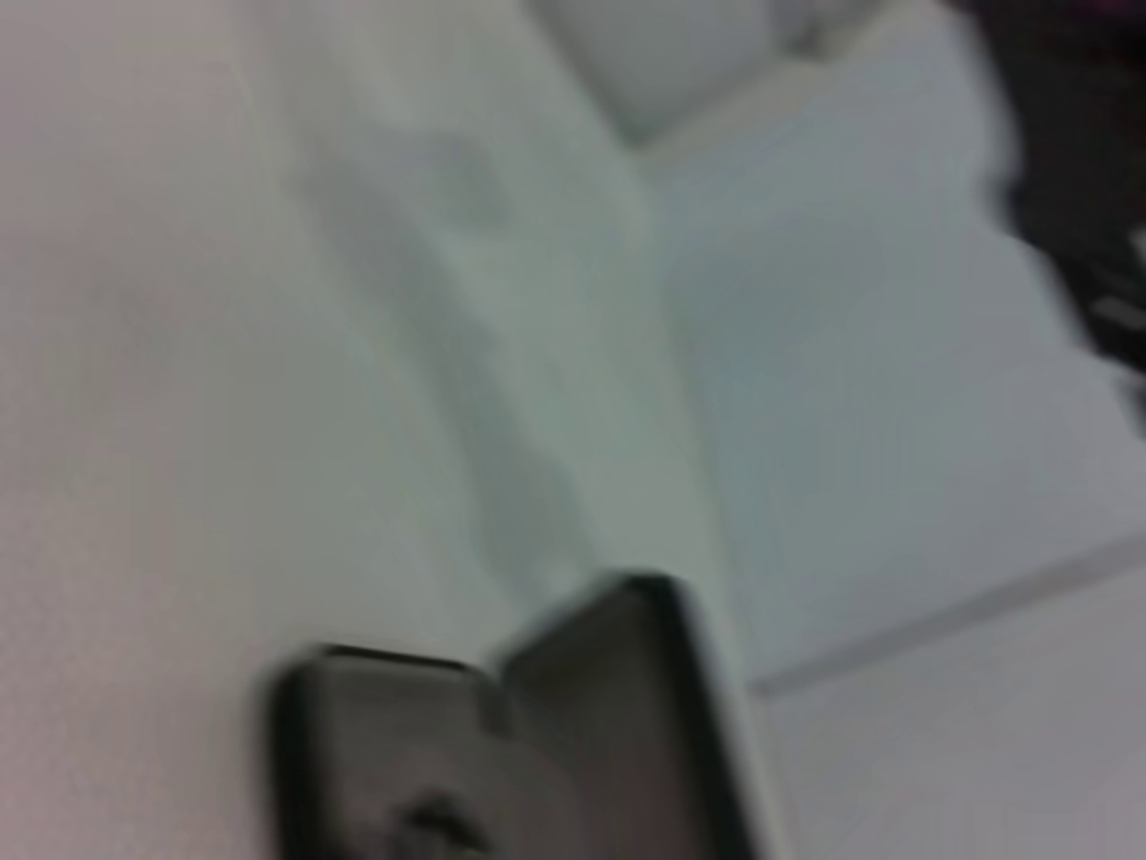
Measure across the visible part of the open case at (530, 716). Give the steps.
Real size: about 8.6 cm
Edge pixels: (269, 716), (724, 716)
Size in pixels = 724 - 269 = 455 px
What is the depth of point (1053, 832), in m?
0.380
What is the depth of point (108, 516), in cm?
18.8
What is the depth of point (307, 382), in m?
0.253
